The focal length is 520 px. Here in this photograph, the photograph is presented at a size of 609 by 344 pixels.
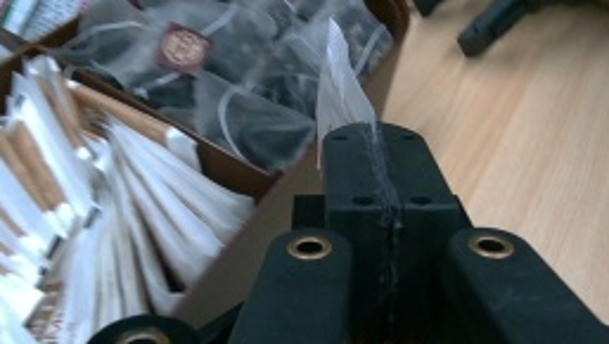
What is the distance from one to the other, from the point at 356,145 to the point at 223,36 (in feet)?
0.42

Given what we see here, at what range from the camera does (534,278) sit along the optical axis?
68 millimetres

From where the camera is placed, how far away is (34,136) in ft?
0.64

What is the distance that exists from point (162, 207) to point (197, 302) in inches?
1.48

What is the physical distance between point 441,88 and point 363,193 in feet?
0.74

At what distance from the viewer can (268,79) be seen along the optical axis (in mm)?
213

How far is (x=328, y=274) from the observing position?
71 millimetres

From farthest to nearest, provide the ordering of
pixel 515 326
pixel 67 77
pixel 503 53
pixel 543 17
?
pixel 543 17, pixel 503 53, pixel 67 77, pixel 515 326

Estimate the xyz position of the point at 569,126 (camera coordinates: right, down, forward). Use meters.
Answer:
(0.153, -0.026, 0.287)

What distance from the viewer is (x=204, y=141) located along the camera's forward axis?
189 millimetres

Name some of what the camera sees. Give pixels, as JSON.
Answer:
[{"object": "thin translucent sachet", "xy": [342, 84]}]

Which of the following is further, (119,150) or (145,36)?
(145,36)

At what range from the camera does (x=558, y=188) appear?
0.846ft

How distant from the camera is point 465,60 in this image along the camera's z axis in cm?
31.6

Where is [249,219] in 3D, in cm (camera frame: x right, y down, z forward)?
(-1.6, 1.5, 16.0)

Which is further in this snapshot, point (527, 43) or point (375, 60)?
point (527, 43)

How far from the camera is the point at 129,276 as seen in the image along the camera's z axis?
0.16 metres

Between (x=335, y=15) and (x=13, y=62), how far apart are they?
5.33 inches
